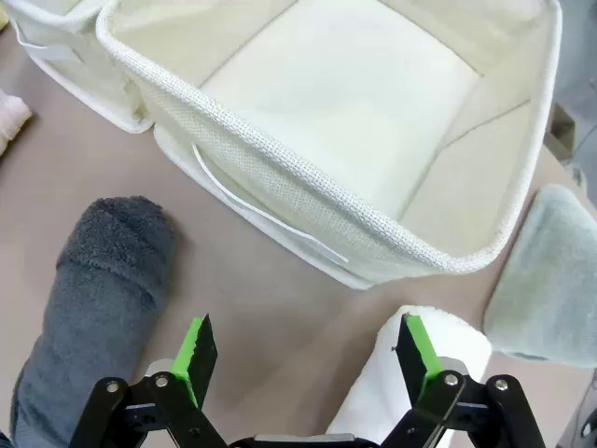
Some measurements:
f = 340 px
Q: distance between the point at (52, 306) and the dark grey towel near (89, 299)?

Approximately 1.2 inches

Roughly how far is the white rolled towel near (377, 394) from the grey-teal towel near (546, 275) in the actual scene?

Approximately 6.6 inches

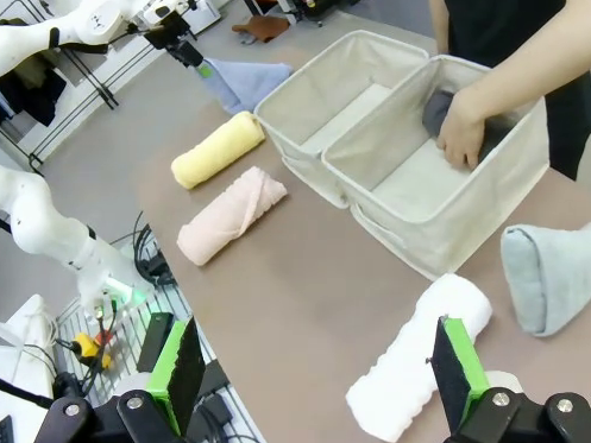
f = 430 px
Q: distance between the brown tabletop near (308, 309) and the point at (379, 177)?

Approximately 9.9 inches

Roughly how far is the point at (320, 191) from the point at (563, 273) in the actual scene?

Approximately 18.2 inches

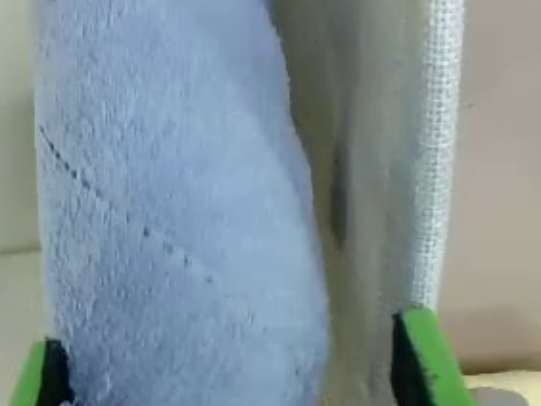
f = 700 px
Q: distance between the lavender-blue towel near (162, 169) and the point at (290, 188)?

Approximately 1.2 inches

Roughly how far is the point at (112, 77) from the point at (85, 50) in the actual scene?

Approximately 0.4 inches

